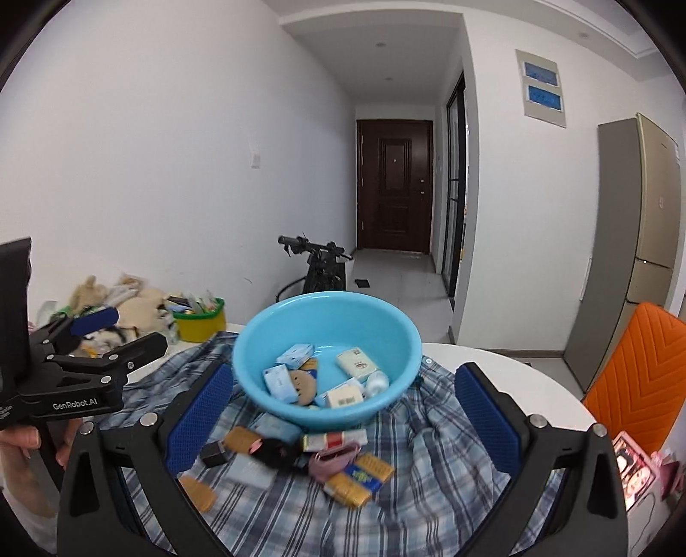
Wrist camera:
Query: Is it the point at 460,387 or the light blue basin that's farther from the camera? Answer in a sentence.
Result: The more distant is the light blue basin.
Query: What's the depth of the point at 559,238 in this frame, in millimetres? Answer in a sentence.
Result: It's about 1142 millimetres away.
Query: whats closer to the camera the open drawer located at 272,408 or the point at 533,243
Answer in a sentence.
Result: I can't find the open drawer in this picture.
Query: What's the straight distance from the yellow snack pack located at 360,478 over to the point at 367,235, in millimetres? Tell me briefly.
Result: Approximately 3891 millimetres.
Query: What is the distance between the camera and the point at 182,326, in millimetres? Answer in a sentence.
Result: It's roughly 534 millimetres from the lens.
